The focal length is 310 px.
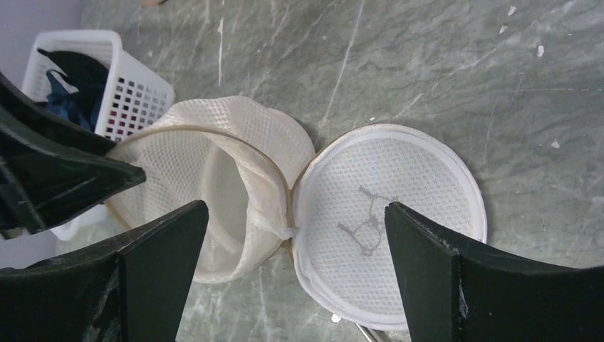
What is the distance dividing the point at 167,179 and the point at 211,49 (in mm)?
207

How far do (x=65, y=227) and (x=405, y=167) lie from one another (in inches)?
16.33

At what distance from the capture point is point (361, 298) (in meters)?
0.26

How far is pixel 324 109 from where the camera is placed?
0.31 meters

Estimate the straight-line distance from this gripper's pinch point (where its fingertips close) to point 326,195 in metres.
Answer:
0.13

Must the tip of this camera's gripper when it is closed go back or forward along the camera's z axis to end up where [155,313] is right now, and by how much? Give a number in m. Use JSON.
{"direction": "back", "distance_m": 0.050}

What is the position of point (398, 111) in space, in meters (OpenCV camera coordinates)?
(0.079, -0.050, 0.268)

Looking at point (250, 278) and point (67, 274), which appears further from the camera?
point (250, 278)

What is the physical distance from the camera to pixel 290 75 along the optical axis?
340mm

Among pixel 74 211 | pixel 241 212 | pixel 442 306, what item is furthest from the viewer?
pixel 241 212

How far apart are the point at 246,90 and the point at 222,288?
0.780ft

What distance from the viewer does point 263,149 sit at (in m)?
0.27

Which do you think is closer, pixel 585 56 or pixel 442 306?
pixel 442 306

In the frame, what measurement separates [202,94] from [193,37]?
10.0 cm

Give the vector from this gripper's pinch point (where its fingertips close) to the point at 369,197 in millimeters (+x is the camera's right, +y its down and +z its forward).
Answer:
(59, 5, 120)

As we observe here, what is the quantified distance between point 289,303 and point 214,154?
0.636ft

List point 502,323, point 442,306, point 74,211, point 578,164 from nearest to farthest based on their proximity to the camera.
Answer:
point 502,323 → point 442,306 → point 578,164 → point 74,211

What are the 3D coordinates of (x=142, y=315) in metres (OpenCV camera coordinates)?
(-0.049, 0.044, 0.091)

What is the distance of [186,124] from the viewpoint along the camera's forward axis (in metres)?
0.25

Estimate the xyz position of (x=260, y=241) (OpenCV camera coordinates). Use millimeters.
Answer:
(-37, 56, 243)

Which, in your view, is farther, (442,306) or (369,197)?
(369,197)

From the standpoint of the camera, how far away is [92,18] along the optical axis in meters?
0.69

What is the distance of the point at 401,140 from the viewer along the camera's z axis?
0.25 meters

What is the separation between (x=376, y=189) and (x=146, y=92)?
32.9 cm

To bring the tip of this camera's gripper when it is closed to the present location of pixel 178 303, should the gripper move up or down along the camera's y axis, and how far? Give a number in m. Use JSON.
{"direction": "down", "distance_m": 0.032}

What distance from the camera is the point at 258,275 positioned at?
33.2cm

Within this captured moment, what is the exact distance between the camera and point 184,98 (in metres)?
0.45
